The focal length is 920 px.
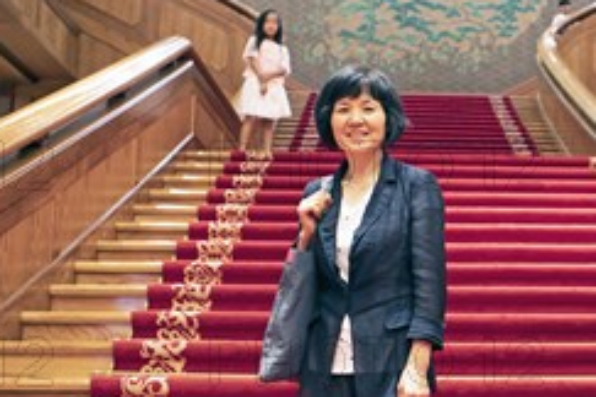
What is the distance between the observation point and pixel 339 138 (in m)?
2.24

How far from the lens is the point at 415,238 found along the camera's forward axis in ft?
6.94

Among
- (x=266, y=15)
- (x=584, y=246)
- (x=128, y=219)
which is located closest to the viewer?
(x=584, y=246)

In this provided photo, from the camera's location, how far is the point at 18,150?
392cm

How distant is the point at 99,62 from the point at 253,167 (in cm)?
483

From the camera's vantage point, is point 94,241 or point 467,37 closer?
point 94,241

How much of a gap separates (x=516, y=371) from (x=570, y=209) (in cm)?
187

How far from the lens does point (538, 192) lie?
5299mm

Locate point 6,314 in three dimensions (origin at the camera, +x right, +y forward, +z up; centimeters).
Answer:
(-113, 388, -47)

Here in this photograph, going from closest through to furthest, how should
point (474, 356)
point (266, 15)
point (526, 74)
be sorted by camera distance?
point (474, 356) < point (266, 15) < point (526, 74)

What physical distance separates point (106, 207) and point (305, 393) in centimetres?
305

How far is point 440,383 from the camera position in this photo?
10.4 ft

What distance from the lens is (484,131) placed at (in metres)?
9.21

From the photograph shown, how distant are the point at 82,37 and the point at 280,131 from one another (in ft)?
7.68

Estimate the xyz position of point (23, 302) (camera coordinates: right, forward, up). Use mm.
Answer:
(-1114, 4045, -436)

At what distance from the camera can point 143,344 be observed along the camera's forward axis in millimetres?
3628

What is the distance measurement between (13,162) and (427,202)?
2307mm

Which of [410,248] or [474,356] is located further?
[474,356]

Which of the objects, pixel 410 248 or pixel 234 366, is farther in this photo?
pixel 234 366

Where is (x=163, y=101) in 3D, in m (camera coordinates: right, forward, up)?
(-0.84, 6.16, 0.61)

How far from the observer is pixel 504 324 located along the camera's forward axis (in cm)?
362

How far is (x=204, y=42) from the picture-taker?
1057cm

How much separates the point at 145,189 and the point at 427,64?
6.96m
